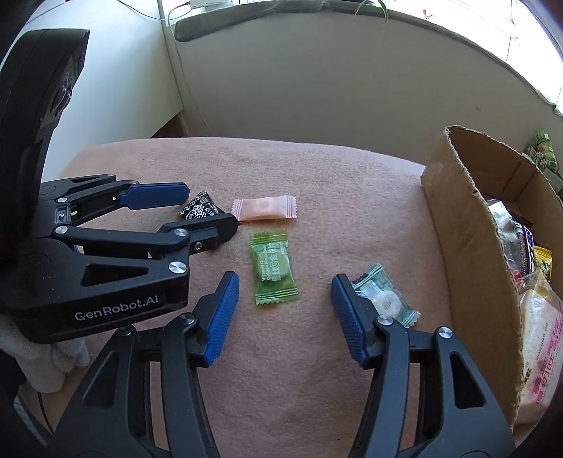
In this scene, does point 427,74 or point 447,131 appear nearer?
point 447,131

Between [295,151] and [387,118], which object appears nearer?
[295,151]

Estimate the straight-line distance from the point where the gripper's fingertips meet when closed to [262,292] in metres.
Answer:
0.016

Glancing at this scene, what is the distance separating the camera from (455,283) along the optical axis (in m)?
0.100

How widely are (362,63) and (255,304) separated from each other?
543 mm

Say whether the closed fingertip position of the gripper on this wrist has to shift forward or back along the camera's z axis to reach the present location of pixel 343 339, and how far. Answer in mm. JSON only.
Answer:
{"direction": "back", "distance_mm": 26}

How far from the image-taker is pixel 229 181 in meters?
0.182

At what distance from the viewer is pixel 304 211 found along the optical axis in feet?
0.515

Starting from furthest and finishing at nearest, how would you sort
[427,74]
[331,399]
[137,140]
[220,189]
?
[427,74]
[137,140]
[220,189]
[331,399]

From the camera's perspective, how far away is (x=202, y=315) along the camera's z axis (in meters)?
0.079

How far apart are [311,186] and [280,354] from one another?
4.92 inches

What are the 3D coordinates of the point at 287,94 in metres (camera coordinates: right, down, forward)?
(0.012, -0.340, 0.506)

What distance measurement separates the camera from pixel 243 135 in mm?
649

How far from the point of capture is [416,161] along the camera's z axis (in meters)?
0.554

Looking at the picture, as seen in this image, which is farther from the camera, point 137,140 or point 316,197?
point 137,140

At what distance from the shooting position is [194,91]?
21.52 inches

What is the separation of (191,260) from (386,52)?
1.835 feet

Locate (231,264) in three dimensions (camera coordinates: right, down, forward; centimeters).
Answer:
(-3.3, 2.7, 13.6)

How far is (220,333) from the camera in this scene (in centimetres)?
8.1

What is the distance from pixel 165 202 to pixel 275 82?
1.607 feet

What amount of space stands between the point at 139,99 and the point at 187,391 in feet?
2.186

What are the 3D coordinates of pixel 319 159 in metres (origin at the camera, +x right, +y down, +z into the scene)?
(0.034, -0.057, 0.191)

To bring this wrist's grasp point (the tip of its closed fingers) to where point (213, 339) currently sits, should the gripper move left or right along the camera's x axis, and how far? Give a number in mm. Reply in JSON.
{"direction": "left", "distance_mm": 28}

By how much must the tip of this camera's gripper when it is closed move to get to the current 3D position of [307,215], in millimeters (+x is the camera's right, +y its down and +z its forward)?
(16, -41, 25)

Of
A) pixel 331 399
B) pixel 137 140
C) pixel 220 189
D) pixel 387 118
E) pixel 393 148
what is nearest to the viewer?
pixel 331 399

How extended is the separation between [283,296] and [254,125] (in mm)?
599

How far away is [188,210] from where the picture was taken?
15.9cm
